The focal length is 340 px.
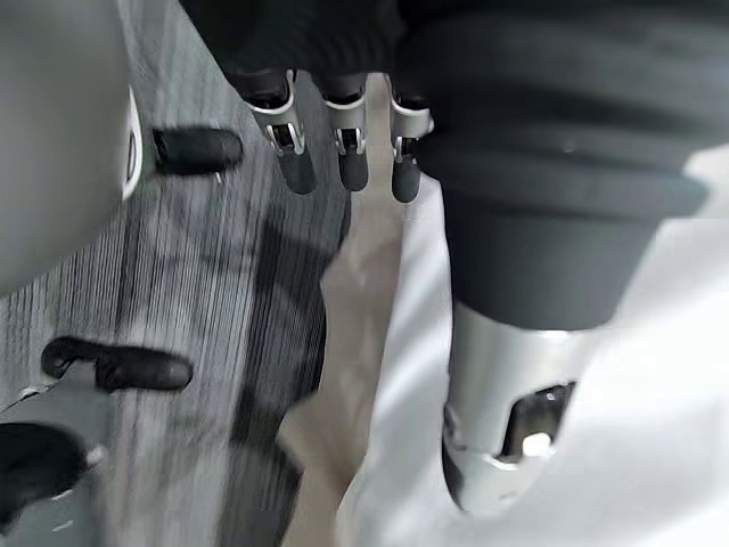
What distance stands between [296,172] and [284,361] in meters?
0.648

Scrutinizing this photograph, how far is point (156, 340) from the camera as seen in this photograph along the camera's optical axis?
68.3 cm

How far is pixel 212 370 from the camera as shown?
2.355 ft

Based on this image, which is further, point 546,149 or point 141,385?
point 141,385

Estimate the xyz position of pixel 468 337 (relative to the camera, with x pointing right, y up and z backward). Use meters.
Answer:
(0.019, -0.011, -0.070)

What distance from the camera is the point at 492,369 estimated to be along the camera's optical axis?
68mm

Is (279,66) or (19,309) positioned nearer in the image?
(279,66)

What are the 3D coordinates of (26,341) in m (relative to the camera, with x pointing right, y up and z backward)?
(-0.633, -0.104, -0.628)

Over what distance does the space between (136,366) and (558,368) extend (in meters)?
0.679

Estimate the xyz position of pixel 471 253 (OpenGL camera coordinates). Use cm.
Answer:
(1.8, 0.6, -6.2)

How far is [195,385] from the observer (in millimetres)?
715

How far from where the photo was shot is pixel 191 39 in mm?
605

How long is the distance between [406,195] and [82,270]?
71.9 cm

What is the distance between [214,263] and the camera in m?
0.686

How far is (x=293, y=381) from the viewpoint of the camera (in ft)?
2.506

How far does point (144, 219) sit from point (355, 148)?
63.3 centimetres

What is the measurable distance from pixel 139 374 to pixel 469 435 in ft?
2.157

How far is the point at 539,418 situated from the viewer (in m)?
0.069

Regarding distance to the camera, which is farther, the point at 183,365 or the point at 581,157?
the point at 183,365

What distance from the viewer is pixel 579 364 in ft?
0.216

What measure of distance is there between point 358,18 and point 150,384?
0.679m

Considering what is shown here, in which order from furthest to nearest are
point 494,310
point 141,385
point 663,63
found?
point 141,385 > point 494,310 > point 663,63

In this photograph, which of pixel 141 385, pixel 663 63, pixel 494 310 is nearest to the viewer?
pixel 663 63
